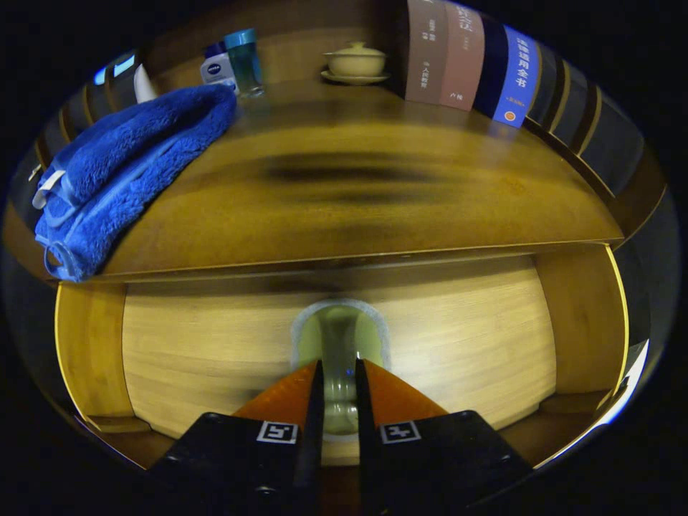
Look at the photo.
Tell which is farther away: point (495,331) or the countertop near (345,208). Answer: point (495,331)
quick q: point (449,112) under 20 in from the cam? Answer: yes
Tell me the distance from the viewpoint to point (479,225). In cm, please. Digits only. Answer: 9.0
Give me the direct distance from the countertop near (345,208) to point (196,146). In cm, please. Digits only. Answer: 12.3
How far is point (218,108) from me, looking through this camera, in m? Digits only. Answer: 0.123
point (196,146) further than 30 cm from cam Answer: no
